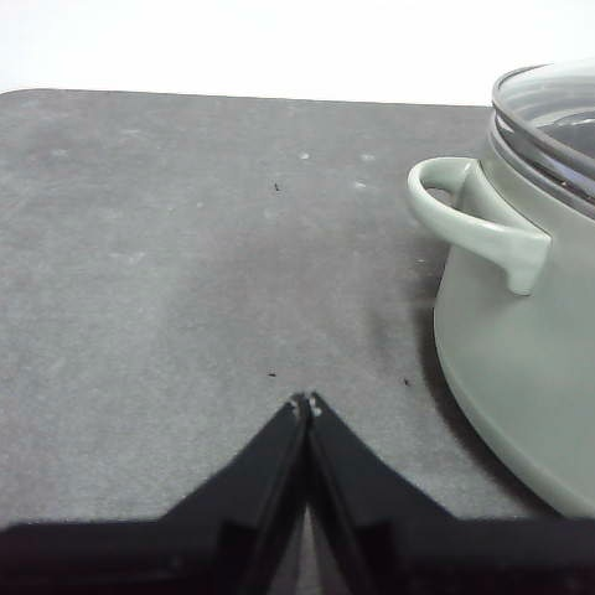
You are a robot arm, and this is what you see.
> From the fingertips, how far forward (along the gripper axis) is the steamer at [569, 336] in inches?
About 2.3 in.
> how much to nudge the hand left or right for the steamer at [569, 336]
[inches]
Right by 3.5 in.
